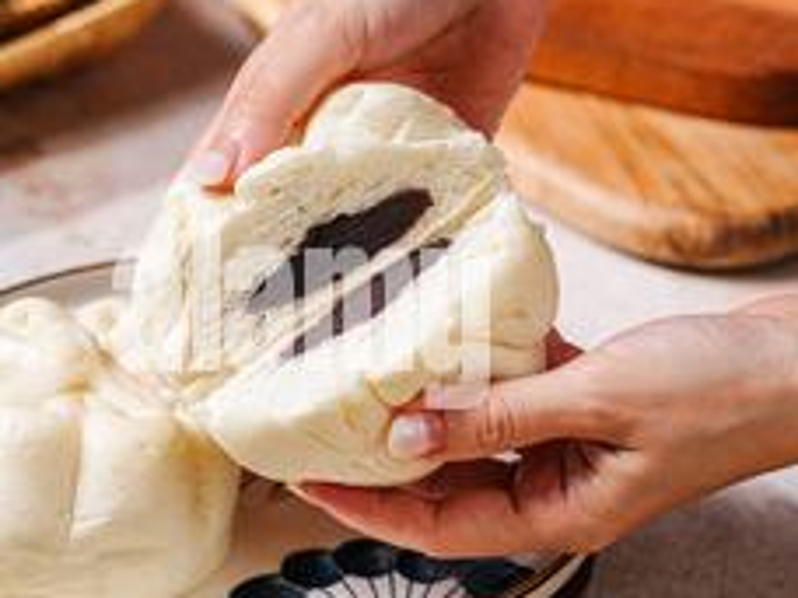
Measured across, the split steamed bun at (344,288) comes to 10.8 cm.
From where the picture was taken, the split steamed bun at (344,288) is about 91.5 cm away.
